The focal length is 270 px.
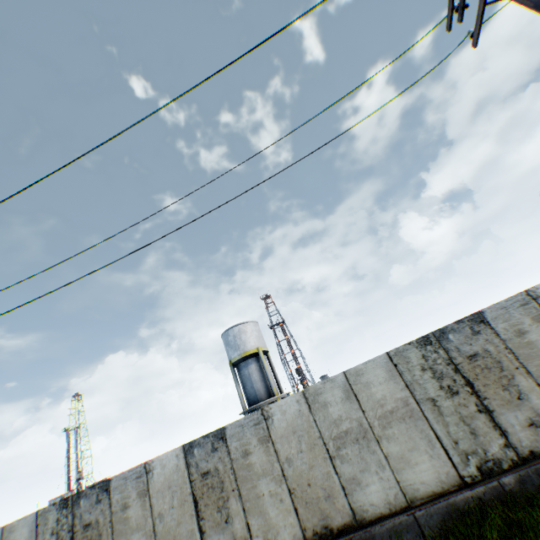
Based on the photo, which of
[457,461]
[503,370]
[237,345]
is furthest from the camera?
[237,345]

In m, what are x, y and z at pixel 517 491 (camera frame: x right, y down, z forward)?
(4.94, 4.42, 5.38)

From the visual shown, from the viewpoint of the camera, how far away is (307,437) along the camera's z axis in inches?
266

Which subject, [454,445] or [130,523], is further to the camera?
[130,523]

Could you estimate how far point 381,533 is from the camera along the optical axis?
18.7ft

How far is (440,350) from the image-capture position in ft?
22.0

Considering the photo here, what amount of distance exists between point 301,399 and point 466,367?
159 inches

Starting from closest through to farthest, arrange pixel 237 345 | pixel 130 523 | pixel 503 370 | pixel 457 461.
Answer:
pixel 457 461, pixel 503 370, pixel 130 523, pixel 237 345

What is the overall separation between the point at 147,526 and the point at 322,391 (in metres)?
5.70

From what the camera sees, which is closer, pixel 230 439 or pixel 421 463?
pixel 421 463

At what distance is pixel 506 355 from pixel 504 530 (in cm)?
334

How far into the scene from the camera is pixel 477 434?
5.91m

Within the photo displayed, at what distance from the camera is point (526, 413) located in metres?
5.82

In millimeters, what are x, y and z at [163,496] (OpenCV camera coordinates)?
(-2820, 5985, 7133)

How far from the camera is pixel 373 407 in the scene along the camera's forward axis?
662 centimetres

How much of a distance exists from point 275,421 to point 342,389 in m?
1.96

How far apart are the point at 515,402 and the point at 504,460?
1.22 m

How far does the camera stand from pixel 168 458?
7461 millimetres

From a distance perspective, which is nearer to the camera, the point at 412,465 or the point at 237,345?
the point at 412,465

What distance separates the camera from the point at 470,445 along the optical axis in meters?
5.87

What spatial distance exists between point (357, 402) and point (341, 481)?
5.67ft

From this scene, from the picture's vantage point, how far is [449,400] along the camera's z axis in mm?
6266

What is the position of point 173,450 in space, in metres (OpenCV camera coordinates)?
(-2.68, 5.03, 7.50)
